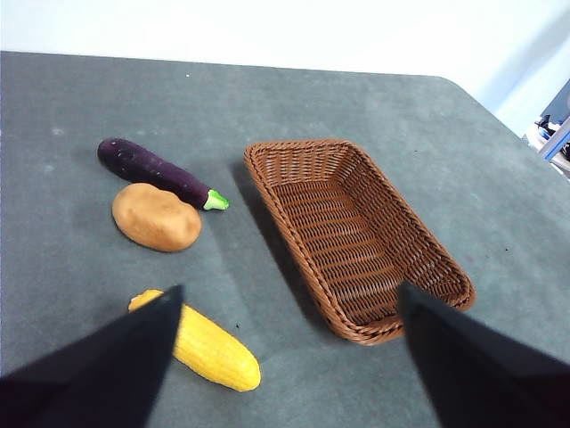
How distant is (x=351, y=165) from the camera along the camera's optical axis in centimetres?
61.0

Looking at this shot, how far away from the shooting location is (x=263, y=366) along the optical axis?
15.53 inches

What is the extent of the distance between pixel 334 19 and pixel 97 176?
586 millimetres

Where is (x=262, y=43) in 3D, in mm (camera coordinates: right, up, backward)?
(-58, 340, -804)

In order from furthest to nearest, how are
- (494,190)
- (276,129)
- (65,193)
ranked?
(494,190) > (276,129) > (65,193)

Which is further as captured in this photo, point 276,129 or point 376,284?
point 276,129

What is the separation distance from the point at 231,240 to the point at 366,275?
0.174m

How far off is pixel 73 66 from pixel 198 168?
28.0 cm

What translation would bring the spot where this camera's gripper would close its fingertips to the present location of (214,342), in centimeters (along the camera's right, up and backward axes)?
(-6.8, -8.5, -22.3)

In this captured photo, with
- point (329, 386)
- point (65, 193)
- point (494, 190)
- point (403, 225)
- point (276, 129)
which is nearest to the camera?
point (329, 386)

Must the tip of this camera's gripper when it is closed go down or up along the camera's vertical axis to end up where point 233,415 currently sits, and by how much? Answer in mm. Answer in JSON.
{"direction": "down", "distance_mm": 148}

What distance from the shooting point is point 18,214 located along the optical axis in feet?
1.404

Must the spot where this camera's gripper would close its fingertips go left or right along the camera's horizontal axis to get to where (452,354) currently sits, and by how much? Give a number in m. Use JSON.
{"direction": "right", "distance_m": 0.039}

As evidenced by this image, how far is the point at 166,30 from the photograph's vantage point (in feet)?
2.302

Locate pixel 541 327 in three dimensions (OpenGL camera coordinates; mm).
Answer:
(339, -153, -551)

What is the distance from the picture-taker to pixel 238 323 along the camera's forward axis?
418mm

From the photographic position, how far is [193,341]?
0.351 meters

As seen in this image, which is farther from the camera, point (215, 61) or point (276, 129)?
point (215, 61)

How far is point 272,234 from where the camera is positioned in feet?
1.715

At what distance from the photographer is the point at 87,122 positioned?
1.840 feet

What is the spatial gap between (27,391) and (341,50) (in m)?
0.938

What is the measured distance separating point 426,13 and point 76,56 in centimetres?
73.8

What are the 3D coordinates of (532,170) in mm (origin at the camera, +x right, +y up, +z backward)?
(523, 96, -886)

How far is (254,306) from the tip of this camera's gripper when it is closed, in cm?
31.6

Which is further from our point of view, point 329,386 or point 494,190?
point 494,190

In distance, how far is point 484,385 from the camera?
3.36 inches

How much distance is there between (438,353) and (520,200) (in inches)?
30.99
